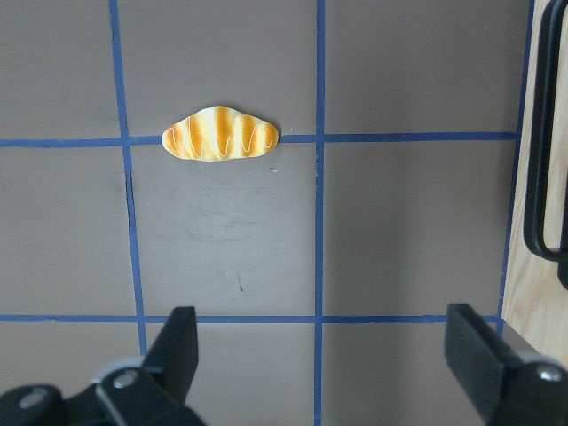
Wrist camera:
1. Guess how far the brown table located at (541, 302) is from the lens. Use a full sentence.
The distance from the camera to the brown table is 43.9 cm.
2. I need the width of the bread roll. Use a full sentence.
The bread roll measures 6.2 cm across.
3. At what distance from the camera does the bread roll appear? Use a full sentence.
From where the picture was taken, the bread roll is about 47.3 cm away.
